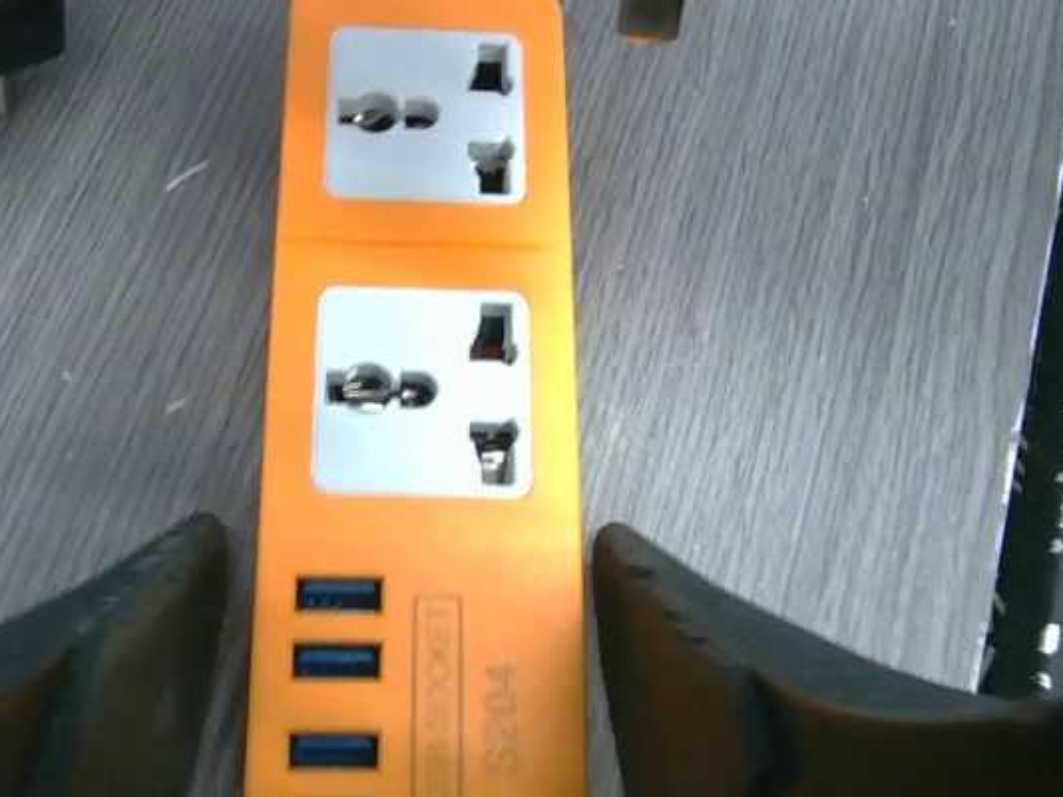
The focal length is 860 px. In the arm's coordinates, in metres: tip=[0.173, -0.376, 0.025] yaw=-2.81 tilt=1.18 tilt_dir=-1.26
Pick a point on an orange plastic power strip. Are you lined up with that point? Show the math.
Orange plastic power strip: pixel (419, 453)
Going straight down, the gripper lands at: (407, 539)
Error right in the image ≈ 0.001 m
Error up in the image ≈ 0.009 m
Image right, in the arm's axes = (cos(yaw), sin(yaw)) = (cos(-2.81), sin(-2.81)) = (-0.946, -0.326)
Image up, in the arm's axes = (-sin(yaw), cos(yaw)) = (0.326, -0.946)
Move = error right × image right + error up × image up = 0.001 × (-0.946, -0.326) + 0.009 × (0.326, -0.946) = (0.002, -0.009) m
Target = tip + move = (0.173, -0.376) + (0.002, -0.009) = (0.175, -0.385) m
Distance to move = √(0.002² + (-0.009)²) = 0.009 m
Lined up (within 0.02 m)? 0.009 < 0.02, so yes
